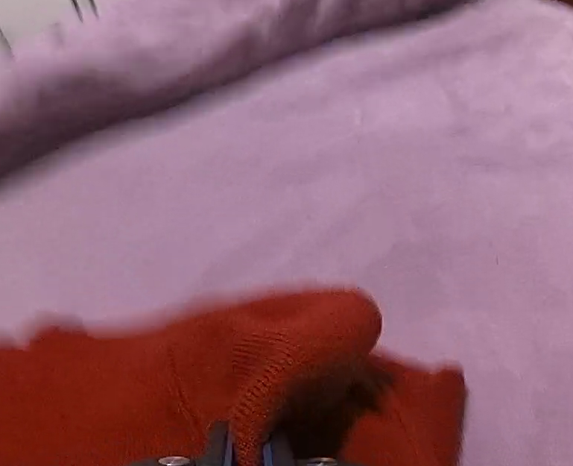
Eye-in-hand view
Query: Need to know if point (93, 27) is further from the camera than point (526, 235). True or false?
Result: True
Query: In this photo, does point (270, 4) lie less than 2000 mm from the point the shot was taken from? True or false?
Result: True
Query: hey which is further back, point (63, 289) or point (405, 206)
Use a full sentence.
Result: Of point (63, 289) and point (405, 206), the camera is farther from point (63, 289).
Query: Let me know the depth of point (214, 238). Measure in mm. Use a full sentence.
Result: The distance from the camera to point (214, 238) is 369 mm.
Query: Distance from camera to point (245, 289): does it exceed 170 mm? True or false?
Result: True
